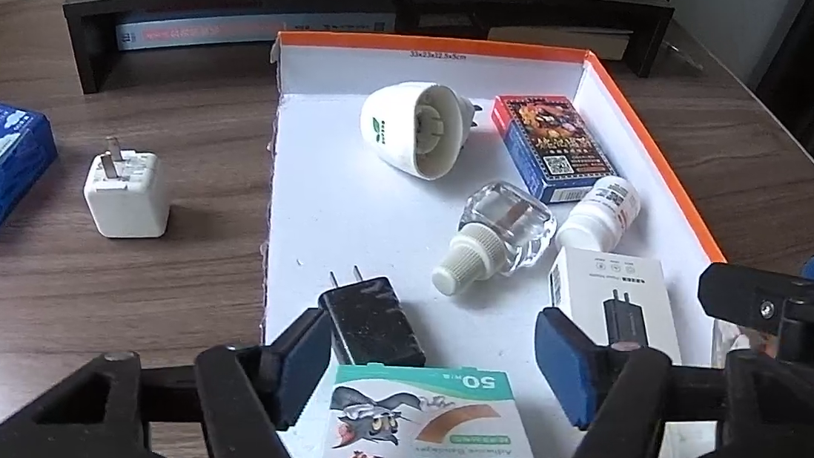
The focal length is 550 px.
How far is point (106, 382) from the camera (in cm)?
8.1
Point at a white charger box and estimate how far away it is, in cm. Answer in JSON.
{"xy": [619, 306], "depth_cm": 25.3}
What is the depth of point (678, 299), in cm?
28.3
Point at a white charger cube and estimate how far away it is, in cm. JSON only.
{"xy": [126, 195], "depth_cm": 24.7}
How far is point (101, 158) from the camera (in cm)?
23.8
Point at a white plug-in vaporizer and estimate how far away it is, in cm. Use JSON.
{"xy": [415, 132], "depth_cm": 29.4}
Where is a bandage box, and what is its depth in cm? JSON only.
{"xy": [426, 418], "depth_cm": 18.1}
